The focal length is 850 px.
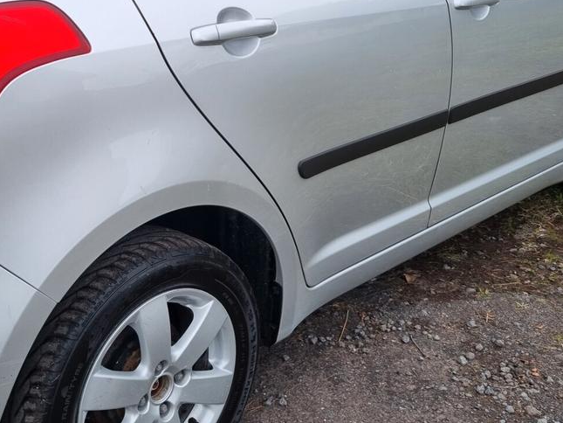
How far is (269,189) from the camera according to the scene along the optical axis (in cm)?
210

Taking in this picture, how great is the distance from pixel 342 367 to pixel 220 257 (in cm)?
86

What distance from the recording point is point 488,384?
270cm

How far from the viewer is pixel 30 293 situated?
1.61 m

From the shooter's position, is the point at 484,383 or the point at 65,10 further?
the point at 484,383

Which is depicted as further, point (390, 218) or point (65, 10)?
point (390, 218)

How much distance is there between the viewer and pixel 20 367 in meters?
1.67

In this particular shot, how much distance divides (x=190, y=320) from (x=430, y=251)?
1.67 m

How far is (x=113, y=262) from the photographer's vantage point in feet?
5.90

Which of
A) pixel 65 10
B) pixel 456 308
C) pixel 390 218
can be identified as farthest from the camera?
pixel 456 308

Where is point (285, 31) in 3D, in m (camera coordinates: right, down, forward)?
(0.01, -0.44, 2.04)

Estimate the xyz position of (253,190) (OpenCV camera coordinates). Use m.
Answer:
(-0.07, -0.05, 2.05)

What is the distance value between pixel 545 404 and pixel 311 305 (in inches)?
30.1

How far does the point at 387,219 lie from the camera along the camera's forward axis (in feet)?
8.55

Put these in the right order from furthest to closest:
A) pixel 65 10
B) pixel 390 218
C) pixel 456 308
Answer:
pixel 456 308
pixel 390 218
pixel 65 10

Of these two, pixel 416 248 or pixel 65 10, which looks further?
pixel 416 248

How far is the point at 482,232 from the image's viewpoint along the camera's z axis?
146 inches

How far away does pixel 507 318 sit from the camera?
3.07m

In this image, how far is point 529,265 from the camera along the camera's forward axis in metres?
3.45

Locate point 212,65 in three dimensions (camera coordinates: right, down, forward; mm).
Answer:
(-154, -328, 1879)

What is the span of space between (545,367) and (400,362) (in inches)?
17.5

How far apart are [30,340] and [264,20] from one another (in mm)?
907

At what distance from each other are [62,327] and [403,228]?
4.15 feet
